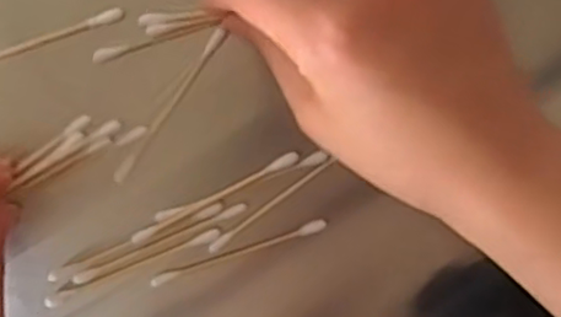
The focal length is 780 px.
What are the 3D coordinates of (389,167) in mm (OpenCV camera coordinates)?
(36, 3, 258)

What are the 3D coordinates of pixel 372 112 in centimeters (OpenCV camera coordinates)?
(2.9, -1.5, 24.5)

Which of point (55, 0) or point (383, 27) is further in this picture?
point (55, 0)

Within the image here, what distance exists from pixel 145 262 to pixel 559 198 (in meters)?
0.163

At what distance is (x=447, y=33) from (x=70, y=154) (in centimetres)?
15.6

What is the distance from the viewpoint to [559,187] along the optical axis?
247mm

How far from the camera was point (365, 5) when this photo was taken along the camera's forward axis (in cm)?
23.8

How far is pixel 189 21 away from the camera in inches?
12.13

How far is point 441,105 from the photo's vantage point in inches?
9.57

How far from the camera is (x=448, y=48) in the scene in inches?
9.60

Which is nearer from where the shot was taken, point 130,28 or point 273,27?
point 273,27

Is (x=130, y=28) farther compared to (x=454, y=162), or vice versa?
(x=130, y=28)

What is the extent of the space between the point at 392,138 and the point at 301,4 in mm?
51

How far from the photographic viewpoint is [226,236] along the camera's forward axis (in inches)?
12.54

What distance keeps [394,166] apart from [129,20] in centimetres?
12.3

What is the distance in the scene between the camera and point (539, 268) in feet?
0.811

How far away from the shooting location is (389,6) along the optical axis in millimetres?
238

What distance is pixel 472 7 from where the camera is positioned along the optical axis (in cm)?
24.9

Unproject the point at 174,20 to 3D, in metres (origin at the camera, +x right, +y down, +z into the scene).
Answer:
(-0.041, -0.054, 0.309)

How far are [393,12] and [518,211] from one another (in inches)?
3.00

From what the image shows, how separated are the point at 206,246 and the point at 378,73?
0.383 ft
